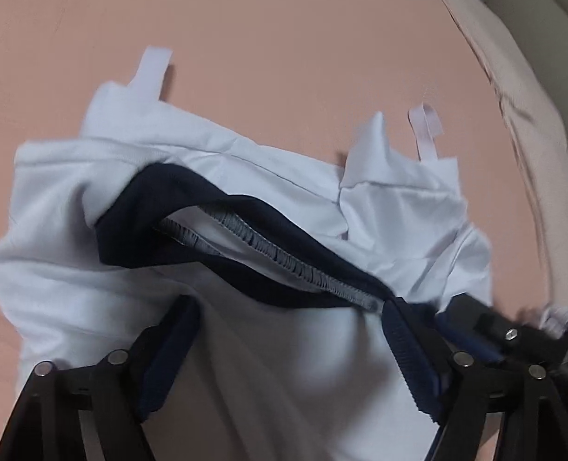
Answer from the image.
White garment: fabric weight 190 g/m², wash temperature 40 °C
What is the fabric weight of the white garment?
190 g/m²
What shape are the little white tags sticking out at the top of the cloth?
Narrow rectangular strips
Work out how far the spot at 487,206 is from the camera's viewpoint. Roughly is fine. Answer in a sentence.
From the lens, the spot at 487,206 is about 0.26 m away.
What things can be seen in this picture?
White garment with dark trim, black gripper fingers, pinkish-tan surface
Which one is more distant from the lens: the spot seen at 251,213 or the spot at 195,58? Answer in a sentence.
In terms of distance to the camera, between the spot seen at 251,213 and the spot at 195,58 the larger belongs to the spot at 195,58.
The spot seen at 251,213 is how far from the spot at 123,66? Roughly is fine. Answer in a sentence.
The spot at 123,66 and the spot seen at 251,213 sit about 0.12 m from each other.
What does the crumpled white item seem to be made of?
Soft fabric
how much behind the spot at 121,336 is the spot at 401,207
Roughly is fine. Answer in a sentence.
The camera's distance to the spot at 401,207 is greater than its distance to the spot at 121,336 by 0.04 m.
